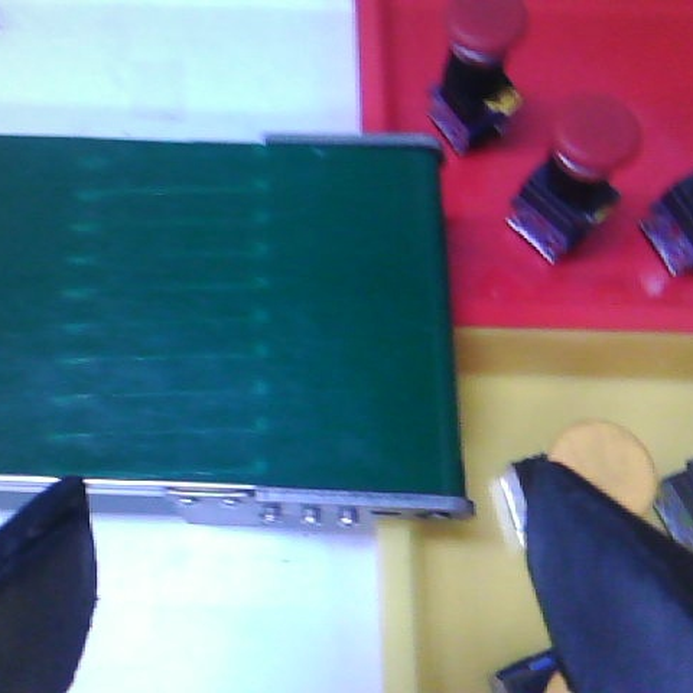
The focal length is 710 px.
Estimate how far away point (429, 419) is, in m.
0.268
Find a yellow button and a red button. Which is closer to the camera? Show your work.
Yellow button: at (599, 451), depth ≈ 25.8 cm
Red button: at (595, 136), depth ≈ 30.9 cm
Comparison: 25.8 < 30.9
Closer: yellow button
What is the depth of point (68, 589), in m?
0.101
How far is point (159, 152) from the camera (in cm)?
30.9
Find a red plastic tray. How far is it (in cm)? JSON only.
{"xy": [689, 61], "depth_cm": 42.6}
